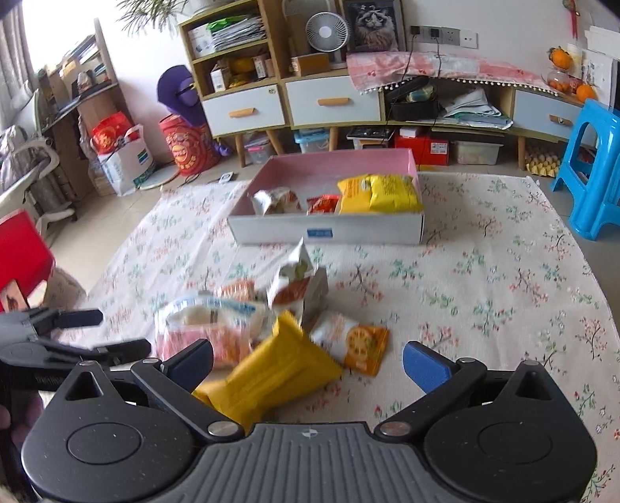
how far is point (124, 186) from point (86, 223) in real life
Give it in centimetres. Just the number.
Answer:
35.3
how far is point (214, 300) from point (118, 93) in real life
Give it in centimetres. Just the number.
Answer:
198.2
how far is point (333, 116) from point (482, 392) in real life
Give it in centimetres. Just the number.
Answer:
119.6
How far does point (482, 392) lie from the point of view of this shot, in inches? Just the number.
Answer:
2.7
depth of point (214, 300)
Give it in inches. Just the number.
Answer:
11.5
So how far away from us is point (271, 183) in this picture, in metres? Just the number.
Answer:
0.516
